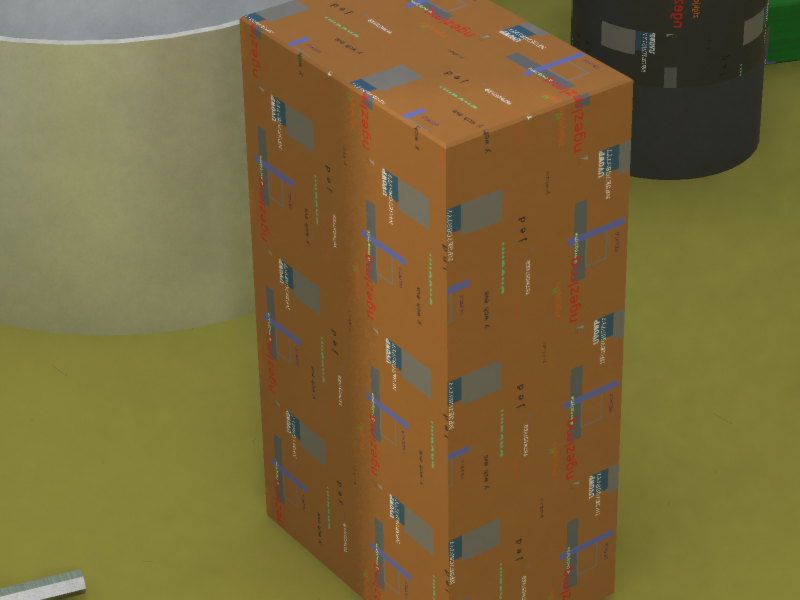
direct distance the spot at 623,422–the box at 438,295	18.9 cm
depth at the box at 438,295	65.4 cm
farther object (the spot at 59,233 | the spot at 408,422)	The spot at 59,233
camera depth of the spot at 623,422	82.7 cm
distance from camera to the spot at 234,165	85.2 cm
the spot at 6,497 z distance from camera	79.7 cm
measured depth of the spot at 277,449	76.4 cm
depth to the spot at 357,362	70.3 cm
